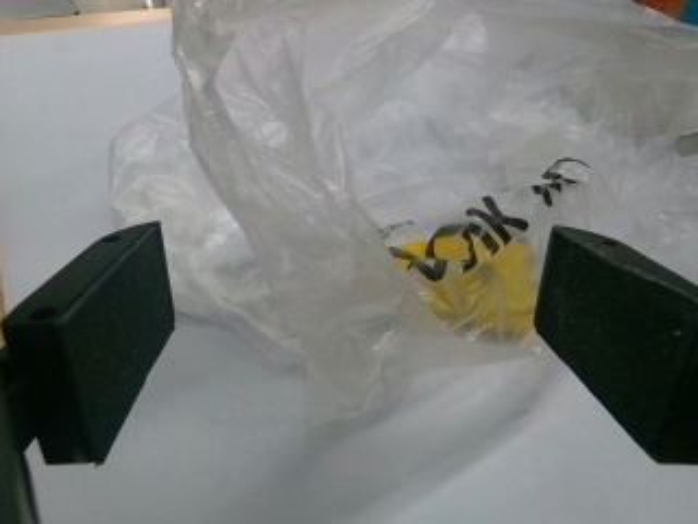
[request] For this photo, is pixel [454, 426] or pixel [62, 195] closer to the camera?
[reply] Pixel [454, 426] is nearer.
[request] Estimate depth: pixel [474, 271].
[reply] Roughly 219 millimeters from the viewpoint.
[request] What distance separates pixel [9, 103] from pixel [454, 426]?
[reply] Somewhere around 347 millimeters.
[request] What distance is pixel [118, 247] from the camera at?
[reply] The camera is 86 millimeters from pixel [118, 247].
[request] Distance between pixel [62, 195] and pixel [118, 247] please
[reply] About 225 millimeters, straight-line.
[request] Length of the straight line joining pixel [186, 234] and pixel [474, 271]?
[reply] ~149 millimeters
[request] Work out how far pixel [653, 239] is from the camera's viewpoint.
[reply] Approximately 329 millimeters.
[request] Between pixel [9, 103] and pixel [186, 234], what's closest to the camera?
[reply] Pixel [186, 234] is nearer the lens.
